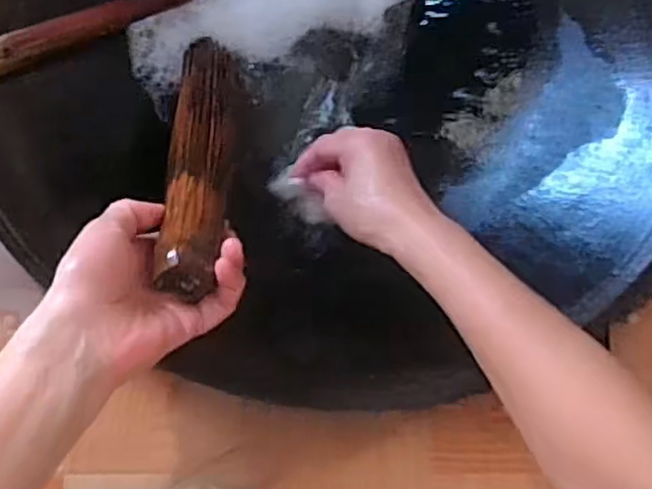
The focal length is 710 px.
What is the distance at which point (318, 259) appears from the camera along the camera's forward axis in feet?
1.839

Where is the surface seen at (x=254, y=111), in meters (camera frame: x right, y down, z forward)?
(-0.063, -0.115, 0.596)

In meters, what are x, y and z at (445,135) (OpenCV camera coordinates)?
(0.099, -0.096, 0.613)

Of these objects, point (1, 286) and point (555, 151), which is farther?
point (555, 151)

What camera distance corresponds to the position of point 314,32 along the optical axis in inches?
23.76

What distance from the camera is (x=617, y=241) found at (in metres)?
0.526

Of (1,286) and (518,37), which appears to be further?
(518,37)

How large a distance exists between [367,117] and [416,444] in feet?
0.882

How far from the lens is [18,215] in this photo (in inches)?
19.15

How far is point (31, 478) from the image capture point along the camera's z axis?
0.345m

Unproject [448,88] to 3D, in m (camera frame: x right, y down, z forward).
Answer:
(0.104, -0.138, 0.619)

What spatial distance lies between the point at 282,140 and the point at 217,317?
0.211m

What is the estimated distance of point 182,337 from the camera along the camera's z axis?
424 mm

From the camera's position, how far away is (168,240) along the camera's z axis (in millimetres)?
432

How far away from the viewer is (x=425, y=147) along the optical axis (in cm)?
61.8

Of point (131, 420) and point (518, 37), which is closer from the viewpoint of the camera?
point (131, 420)

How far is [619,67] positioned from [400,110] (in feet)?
0.567

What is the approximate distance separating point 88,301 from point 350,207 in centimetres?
19.4

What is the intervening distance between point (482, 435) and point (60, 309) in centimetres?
28.9

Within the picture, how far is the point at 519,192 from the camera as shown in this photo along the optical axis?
0.579m

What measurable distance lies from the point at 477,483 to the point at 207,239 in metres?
0.242
